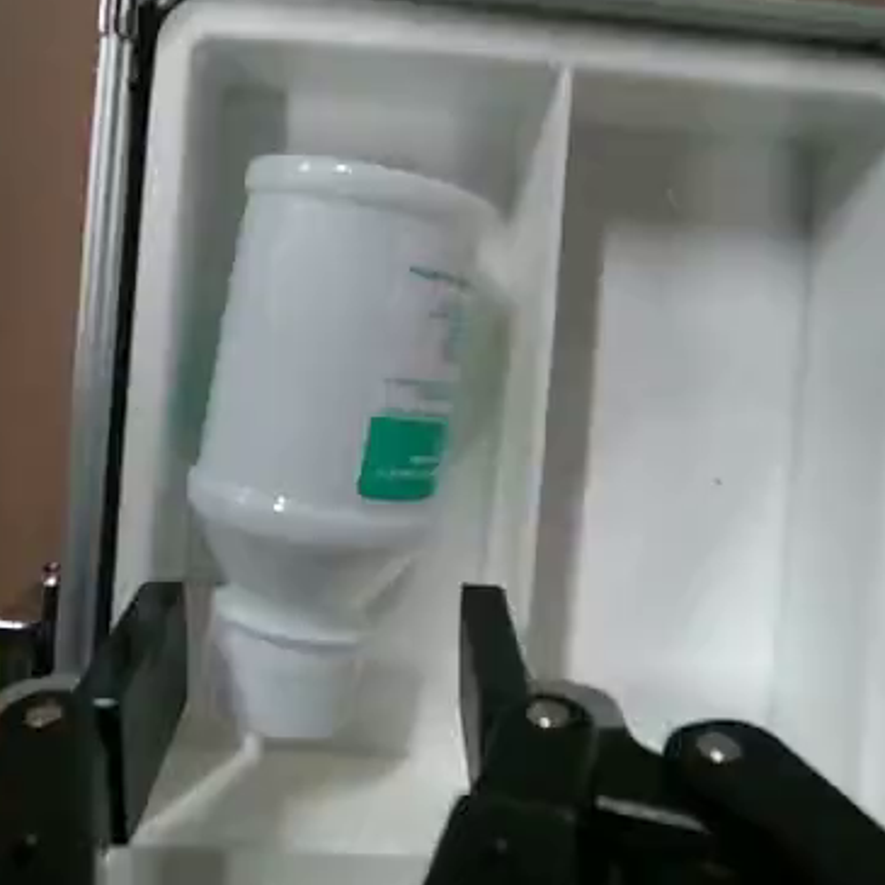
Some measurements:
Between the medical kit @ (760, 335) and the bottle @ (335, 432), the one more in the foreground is the bottle.
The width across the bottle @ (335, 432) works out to 1.6 inches.
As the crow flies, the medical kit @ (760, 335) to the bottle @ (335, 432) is 4.0 inches.
